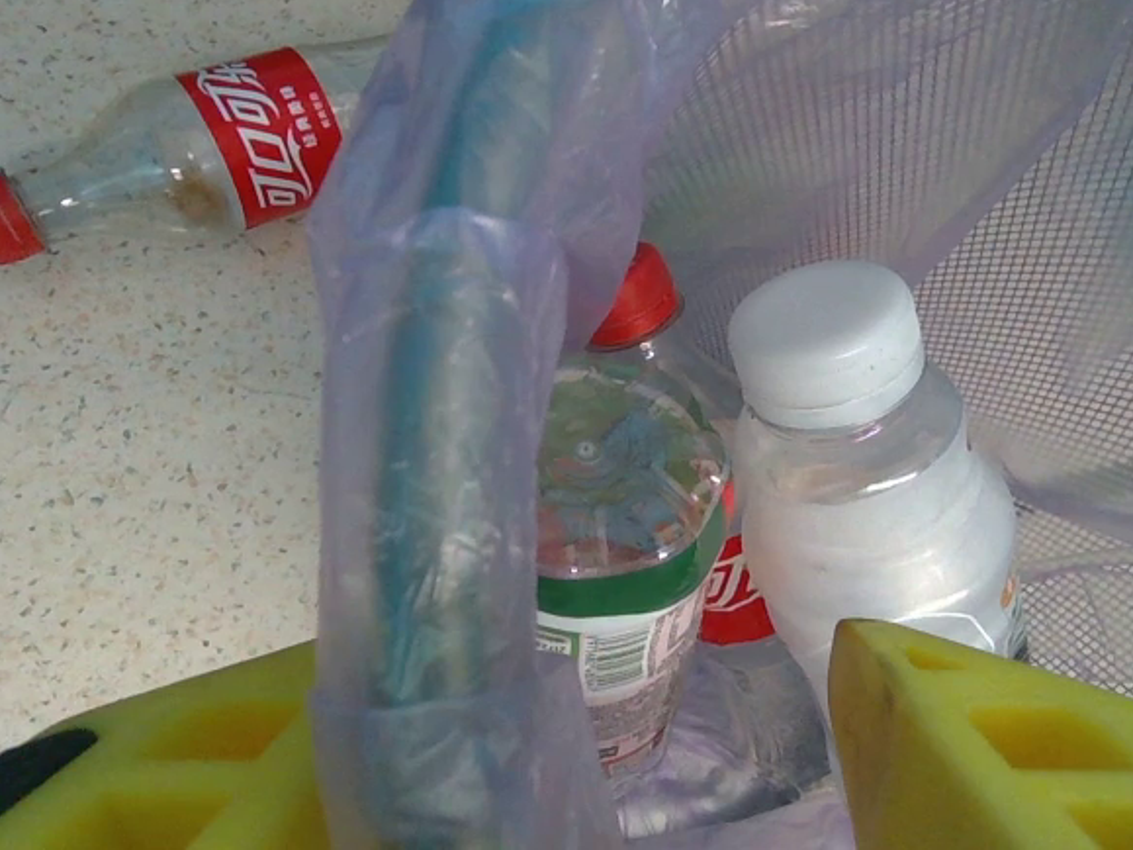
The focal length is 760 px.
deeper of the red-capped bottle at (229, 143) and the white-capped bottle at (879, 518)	the red-capped bottle
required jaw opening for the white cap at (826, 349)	3.9 cm
